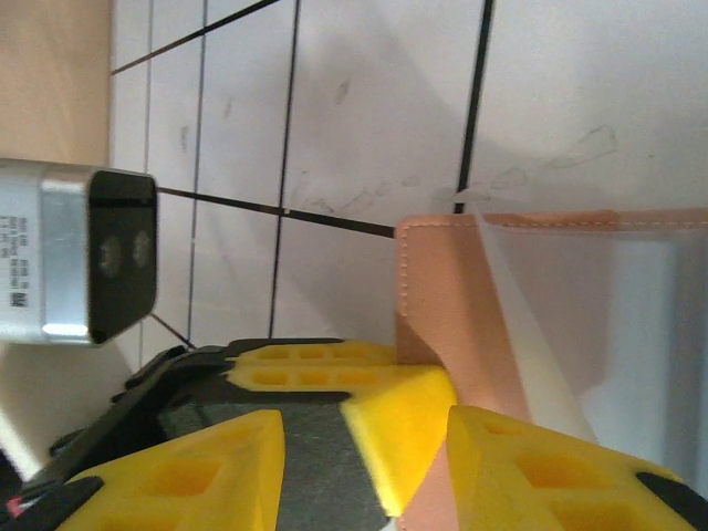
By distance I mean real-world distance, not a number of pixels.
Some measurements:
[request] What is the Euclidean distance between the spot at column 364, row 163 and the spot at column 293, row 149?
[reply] ~4.8 cm
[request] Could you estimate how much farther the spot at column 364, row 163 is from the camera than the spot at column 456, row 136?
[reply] ~3.0 cm
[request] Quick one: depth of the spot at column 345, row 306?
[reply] ~17.8 cm
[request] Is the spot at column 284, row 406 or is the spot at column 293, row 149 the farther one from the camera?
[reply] The spot at column 293, row 149
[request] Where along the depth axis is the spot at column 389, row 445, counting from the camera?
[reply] ~10.8 cm
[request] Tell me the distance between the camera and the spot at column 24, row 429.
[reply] ~10.4 cm
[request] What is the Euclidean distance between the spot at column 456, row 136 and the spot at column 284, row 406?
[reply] ~9.4 cm
